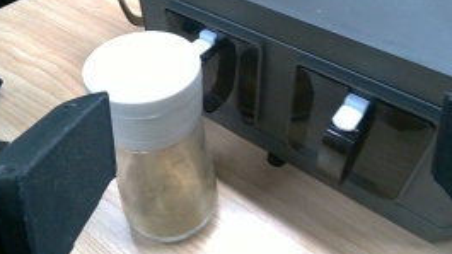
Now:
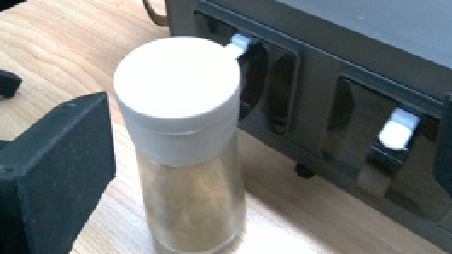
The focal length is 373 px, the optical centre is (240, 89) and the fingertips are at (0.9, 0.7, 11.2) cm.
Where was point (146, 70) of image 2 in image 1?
[114, 61]
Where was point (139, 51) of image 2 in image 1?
[106, 46]
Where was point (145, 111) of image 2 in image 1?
[114, 98]
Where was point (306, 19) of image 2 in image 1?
[267, 14]
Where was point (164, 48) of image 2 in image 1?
[131, 42]
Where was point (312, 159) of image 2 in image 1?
[280, 147]
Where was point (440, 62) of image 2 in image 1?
[388, 50]
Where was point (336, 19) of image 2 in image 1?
[295, 13]
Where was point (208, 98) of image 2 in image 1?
[173, 84]
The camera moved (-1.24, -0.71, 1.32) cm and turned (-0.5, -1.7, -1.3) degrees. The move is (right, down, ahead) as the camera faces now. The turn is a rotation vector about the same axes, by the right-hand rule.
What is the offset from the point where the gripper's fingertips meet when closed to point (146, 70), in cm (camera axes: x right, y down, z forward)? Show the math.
Same point in image 1: (114, 61)
Lens distortion: small
Corrected for the turn = (114, 61) rotated by (0.5, 1.7, 1.3) degrees = (127, 55)
Disparity in x = 127 - 146 = -19 px
Pixels from centre = 127 - 240 = -113 px
Depth = (focal length * move right - pixels from centre * move ahead) / disparity = (373 * (-1.24) - (-113) * 1.32) / (-19) = (-462.52 - (-149.16)) / (-19) = -313.36 / (-19) = 16.5 cm
Right of the camera = (x - centre x) * depth / focal length = (146 - 240) * 16.5 / 373 = -4.2 cm
Down from the camera = (y - centre y) * depth / focal length = (70 - 89) * 16.5 / 373 = -0.8 cm
Offset = (right, down, depth) - fingertips = (-4.2, -0.8, 16.5) - (0.9, 0.7, 11.2) = (-5.1, -1.5, 5.3) cm
Would closing now pinch that exact spot? no
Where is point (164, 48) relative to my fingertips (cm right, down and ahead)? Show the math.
Same point in image 1: (131, 42)
Lens distortion: small
Corrected for the turn = (131, 42) rotated by (0.5, 1.7, 1.3) degrees = (144, 37)
Disparity in x = 144 - 164 = -20 px
Pixels from centre = 144 - 240 = -96 px
Depth = (focal length * move right - pixels from centre * move ahead) / disparity = (373 * (-1.24) - (-96) * 1.32) / (-20) = (-462.52 - (-126.72)) / (-20) = -335.8 / (-20) = 16.8 cm
Right of the camera = (x - centre x) * depth / focal length = (164 - 240) * 16.8 / 373 = -3.4 cm
Down from the camera = (y - centre y) * depth / focal length = (48 - 89) * 16.8 / 373 = -1.8 cm
Offset = (right, down, depth) - fingertips = (-3.4, -1.8, 16.8) - (0.9, 0.7, 11.2) = (-4.3, -2.5, 5.6) cm
Would closing now pinch that exact spot? no
